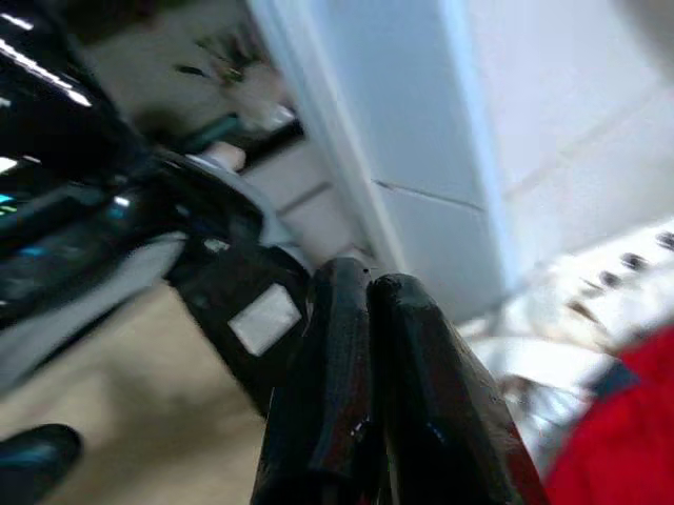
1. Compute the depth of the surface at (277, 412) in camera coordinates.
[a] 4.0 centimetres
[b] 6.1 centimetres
[b] 6.1 centimetres
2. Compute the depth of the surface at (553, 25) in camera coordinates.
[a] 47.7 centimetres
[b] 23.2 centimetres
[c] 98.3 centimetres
[b] 23.2 centimetres
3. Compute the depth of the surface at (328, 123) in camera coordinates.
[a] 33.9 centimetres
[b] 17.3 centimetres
[a] 33.9 centimetres
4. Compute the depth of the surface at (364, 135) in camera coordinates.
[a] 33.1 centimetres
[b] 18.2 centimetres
[a] 33.1 centimetres
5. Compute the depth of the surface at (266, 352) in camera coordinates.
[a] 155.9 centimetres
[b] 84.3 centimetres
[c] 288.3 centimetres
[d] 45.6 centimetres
[d] 45.6 centimetres
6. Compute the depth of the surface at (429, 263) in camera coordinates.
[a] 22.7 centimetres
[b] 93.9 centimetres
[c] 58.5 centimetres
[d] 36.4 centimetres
[d] 36.4 centimetres
